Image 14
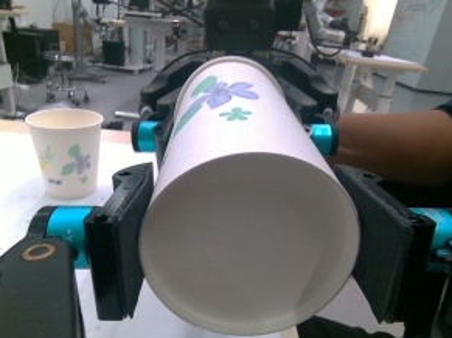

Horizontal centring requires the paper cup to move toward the right.
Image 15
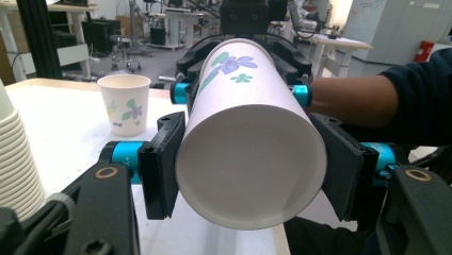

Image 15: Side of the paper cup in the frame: left.
